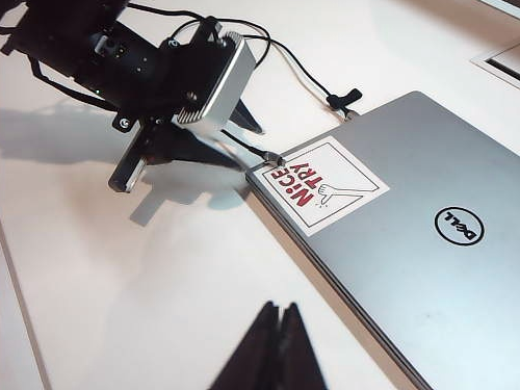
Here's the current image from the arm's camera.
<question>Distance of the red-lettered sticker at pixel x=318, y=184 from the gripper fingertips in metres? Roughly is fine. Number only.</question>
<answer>0.33</answer>
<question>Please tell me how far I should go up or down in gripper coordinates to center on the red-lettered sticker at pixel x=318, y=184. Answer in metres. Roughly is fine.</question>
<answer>down by 0.18</answer>
